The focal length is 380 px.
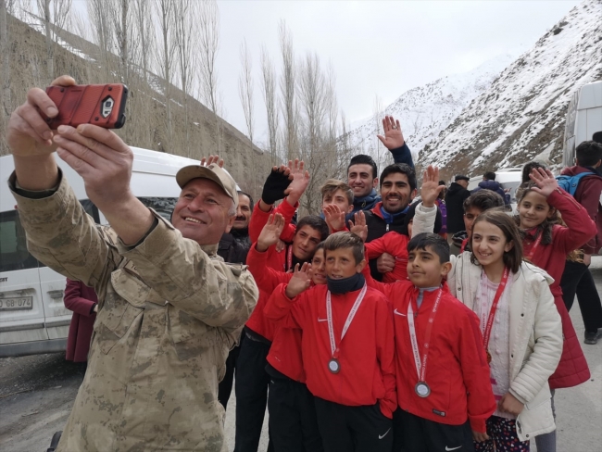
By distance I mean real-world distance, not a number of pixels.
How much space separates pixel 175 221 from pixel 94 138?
0.63 meters

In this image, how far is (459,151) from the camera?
1885 inches

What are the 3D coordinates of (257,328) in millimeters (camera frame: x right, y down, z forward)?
(-292, 694, 2551)

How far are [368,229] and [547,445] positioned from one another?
5.71 feet

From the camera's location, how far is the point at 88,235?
4.10 feet

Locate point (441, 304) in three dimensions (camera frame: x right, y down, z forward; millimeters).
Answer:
(745, 416, 1997)

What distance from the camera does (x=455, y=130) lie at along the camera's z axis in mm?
60406

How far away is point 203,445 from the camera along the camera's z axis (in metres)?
1.22

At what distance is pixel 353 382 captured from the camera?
6.51 feet

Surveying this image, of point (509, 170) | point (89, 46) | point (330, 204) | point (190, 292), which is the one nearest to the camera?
point (190, 292)

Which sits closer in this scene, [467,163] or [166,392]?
[166,392]

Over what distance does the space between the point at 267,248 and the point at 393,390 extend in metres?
1.06

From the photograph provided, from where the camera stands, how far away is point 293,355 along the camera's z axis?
2.31 metres

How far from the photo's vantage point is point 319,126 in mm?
17797

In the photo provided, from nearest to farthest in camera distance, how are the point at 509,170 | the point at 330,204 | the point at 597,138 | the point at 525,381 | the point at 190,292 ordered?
the point at 190,292 < the point at 525,381 < the point at 330,204 < the point at 597,138 < the point at 509,170

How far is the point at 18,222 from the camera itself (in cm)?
432

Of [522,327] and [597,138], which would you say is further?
[597,138]

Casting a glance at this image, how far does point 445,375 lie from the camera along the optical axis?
1.91 meters

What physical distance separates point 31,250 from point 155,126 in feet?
41.5

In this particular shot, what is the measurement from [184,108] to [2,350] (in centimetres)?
1140

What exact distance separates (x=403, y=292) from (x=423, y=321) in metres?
0.23

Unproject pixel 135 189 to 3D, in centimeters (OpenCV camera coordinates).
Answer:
(-197, -44, 448)
